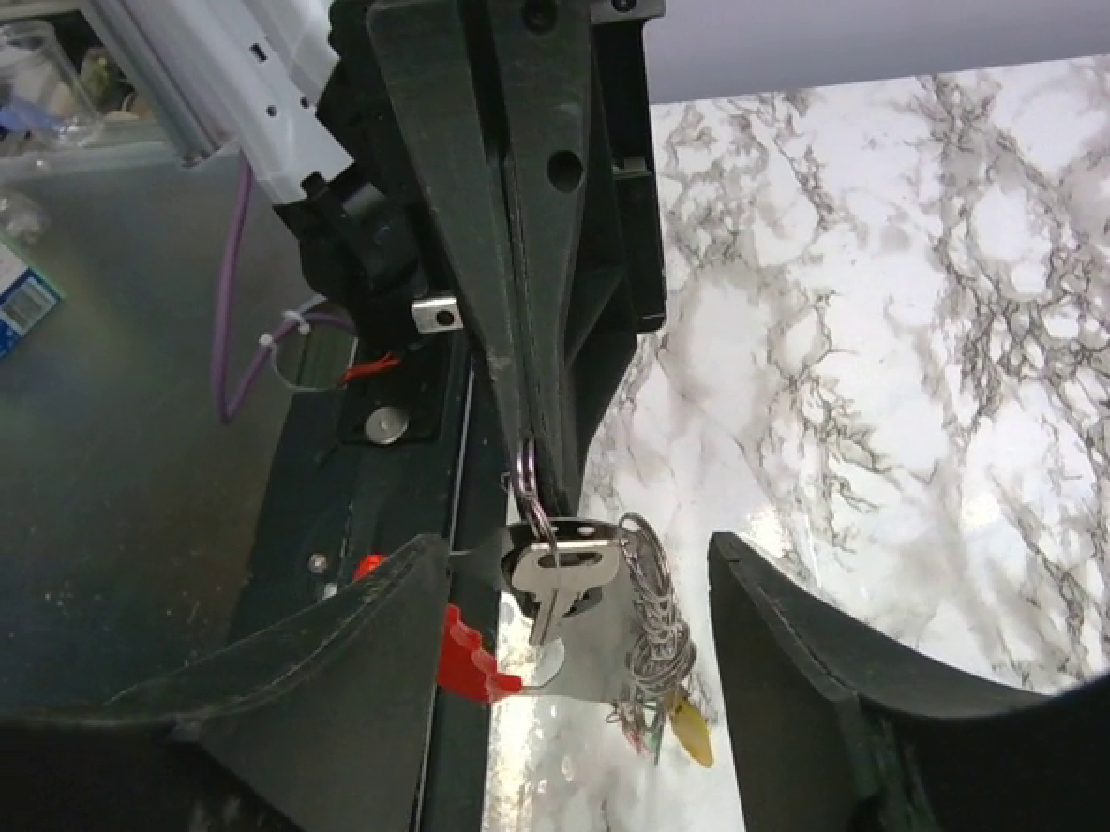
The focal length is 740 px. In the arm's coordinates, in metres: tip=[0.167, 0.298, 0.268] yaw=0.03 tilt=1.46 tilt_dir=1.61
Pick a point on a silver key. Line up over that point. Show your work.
Silver key: pixel (585, 563)
Spot straight below the gripper: (589, 600)
Offset right in the image ≈ -0.001 m
Offset up in the image ≈ 0.006 m
Image right, in the arm's axes = (cos(yaw), sin(yaw)) = (cos(0.03), sin(0.03)) = (1.000, 0.030)
Image up, in the arm's axes = (-sin(yaw), cos(yaw)) = (-0.030, 1.000)
Move = offset right · image right + offset up · image up = -0.001 · (1.000, 0.030) + 0.006 · (-0.030, 1.000) = (-0.001, 0.006) m
New position = tip + move = (0.167, 0.298) + (-0.001, 0.006) = (0.166, 0.304) m
Length of the move = √((-0.001)² + 0.006²) = 0.006 m
Lined up before the move (within 0.02 m)? 0.006 < 0.02, so yes
